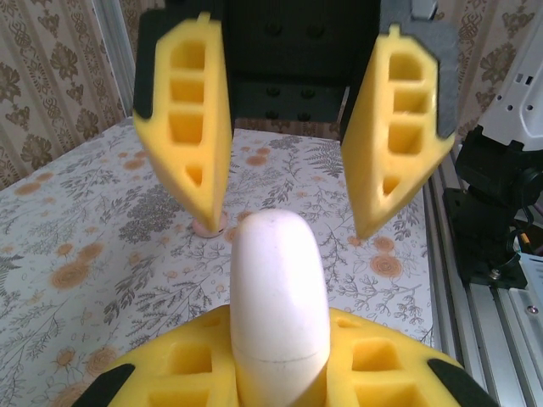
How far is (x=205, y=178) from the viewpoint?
9.6cm

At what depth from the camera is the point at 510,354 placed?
0.324 metres

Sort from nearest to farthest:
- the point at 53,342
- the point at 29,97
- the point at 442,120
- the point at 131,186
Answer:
the point at 442,120 < the point at 53,342 < the point at 131,186 < the point at 29,97

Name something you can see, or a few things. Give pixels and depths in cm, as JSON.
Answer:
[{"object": "case", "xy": [279, 297], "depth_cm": 6.1}]

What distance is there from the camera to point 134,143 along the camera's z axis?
0.720 meters

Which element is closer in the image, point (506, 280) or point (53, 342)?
point (53, 342)

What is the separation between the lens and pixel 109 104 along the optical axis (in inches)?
31.80

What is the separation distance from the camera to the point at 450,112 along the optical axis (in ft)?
0.331

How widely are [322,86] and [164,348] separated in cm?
12.2

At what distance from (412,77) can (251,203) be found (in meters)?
0.435

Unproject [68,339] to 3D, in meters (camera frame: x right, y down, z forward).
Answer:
(-0.216, 0.142, 0.343)

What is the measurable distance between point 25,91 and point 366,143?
729 millimetres

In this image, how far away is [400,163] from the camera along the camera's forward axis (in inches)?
3.85

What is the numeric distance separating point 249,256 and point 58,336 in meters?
0.379

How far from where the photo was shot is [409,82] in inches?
4.02

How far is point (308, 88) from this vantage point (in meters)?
0.147

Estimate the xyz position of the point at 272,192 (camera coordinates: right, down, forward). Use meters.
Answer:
(-0.003, -0.020, 0.560)

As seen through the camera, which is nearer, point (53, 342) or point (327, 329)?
point (327, 329)
